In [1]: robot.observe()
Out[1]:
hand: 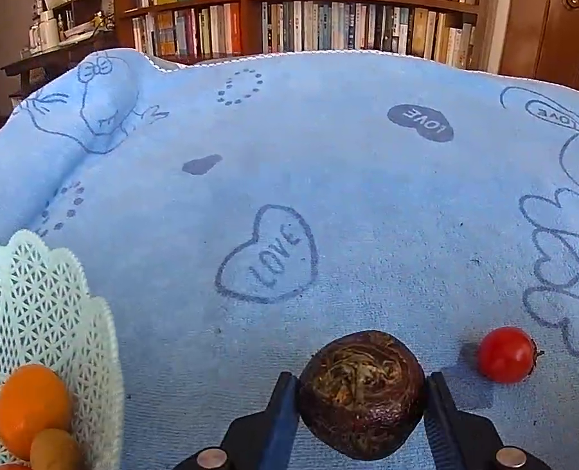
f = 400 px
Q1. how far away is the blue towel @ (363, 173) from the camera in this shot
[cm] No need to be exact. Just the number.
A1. 29

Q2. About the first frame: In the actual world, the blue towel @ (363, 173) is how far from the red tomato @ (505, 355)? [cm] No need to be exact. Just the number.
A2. 18

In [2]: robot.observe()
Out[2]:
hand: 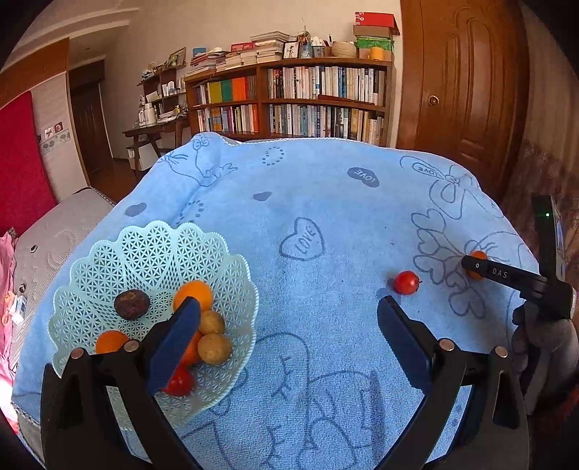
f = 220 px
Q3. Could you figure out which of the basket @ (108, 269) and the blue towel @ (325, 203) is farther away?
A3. blue towel

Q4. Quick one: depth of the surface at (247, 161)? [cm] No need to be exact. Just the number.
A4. 48

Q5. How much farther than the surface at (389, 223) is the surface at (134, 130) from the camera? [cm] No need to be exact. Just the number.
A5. 160

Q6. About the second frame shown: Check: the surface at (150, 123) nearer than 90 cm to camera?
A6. No.

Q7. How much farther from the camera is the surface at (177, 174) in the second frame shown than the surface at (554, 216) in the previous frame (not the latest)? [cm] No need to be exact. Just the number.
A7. 9

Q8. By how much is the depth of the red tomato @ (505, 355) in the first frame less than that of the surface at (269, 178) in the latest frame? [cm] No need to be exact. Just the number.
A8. 27

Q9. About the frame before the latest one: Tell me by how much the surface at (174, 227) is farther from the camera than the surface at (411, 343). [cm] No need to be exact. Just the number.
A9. 7

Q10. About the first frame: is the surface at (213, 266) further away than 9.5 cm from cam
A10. Yes.

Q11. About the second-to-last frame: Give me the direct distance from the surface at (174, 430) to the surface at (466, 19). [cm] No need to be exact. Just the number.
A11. 121

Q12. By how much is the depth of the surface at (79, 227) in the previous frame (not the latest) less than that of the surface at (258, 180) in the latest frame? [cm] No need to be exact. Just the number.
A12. 16

